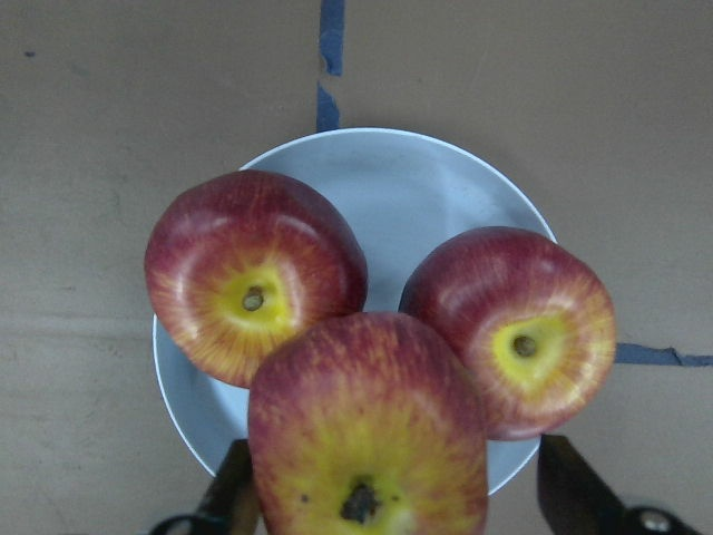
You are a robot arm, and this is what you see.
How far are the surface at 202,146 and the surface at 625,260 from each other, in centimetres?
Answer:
20.0 centimetres
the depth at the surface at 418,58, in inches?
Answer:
8.7 inches, roughly.
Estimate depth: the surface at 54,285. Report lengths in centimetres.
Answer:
Around 23.6 centimetres.
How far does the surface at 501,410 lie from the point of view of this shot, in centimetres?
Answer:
The camera is 17.4 centimetres from the surface at 501,410.
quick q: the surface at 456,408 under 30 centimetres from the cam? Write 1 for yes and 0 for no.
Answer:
1
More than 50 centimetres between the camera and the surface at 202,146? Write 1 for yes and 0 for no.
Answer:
0
